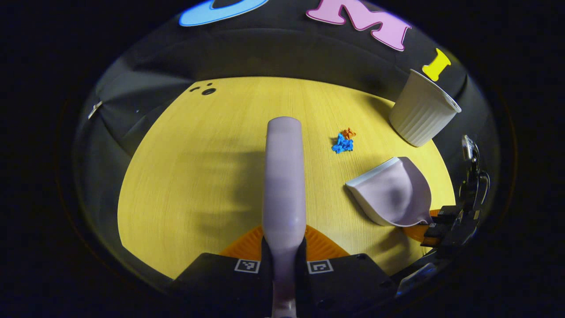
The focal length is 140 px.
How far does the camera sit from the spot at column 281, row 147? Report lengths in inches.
5.2
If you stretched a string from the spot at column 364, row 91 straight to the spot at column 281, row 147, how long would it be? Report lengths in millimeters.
589
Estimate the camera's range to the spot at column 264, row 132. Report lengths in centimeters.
29.7
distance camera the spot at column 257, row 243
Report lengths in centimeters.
9.8
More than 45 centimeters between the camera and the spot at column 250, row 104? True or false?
false
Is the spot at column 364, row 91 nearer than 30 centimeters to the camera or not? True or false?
false
